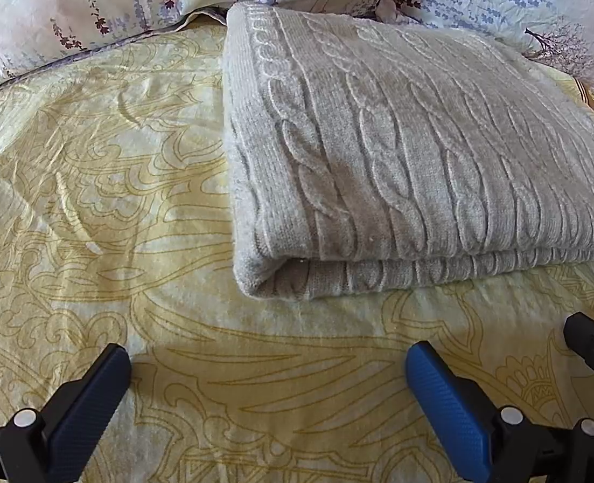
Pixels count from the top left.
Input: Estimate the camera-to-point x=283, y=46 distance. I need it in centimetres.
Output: Its depth is about 13.8 cm.
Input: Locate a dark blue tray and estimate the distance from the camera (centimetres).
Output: This photo doesn't show any dark blue tray.
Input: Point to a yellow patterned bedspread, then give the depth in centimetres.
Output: x=56, y=228, 13.2 cm
